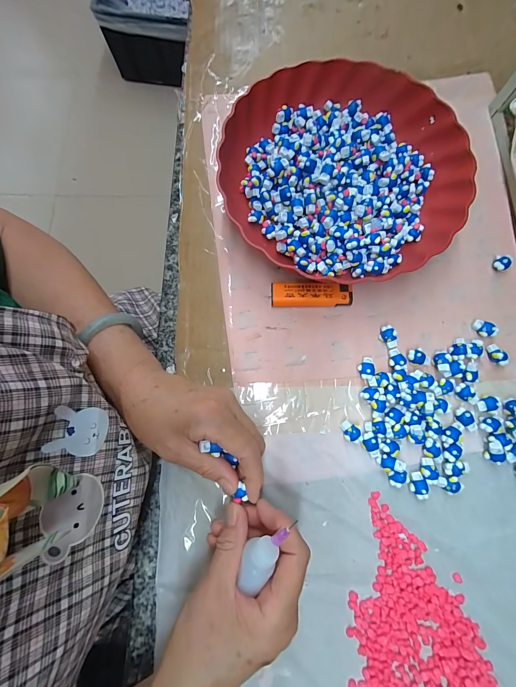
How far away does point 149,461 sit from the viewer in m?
0.24

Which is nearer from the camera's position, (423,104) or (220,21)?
(423,104)

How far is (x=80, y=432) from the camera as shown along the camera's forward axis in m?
0.20

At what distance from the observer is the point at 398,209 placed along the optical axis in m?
0.30

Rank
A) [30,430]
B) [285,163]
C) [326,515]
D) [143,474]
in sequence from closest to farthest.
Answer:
1. [30,430]
2. [143,474]
3. [326,515]
4. [285,163]

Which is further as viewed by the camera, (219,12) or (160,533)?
(219,12)

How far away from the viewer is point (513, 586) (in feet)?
0.81

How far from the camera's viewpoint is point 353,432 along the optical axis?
0.27 metres

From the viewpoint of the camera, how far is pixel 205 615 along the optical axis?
18.9cm

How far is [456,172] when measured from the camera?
29.6 centimetres

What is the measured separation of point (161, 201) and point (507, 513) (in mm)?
1453

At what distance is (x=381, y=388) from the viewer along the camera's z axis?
276mm

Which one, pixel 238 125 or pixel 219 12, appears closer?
pixel 238 125

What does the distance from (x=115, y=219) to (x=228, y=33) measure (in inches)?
46.14

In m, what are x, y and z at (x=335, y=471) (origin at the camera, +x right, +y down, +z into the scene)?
(0.071, 0.117, 0.268)

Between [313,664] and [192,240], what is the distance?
0.40 metres

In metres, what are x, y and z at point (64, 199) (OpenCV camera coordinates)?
(-0.849, -0.631, 1.285)

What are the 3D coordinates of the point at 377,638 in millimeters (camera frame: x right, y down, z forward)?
(97, 241, 239)

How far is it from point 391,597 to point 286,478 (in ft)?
0.41

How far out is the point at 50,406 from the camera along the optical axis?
0.18m

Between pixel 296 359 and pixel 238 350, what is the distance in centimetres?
5.8

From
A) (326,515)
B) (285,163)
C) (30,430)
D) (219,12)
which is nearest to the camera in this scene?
(30,430)

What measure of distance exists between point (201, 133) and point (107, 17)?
152.7 centimetres
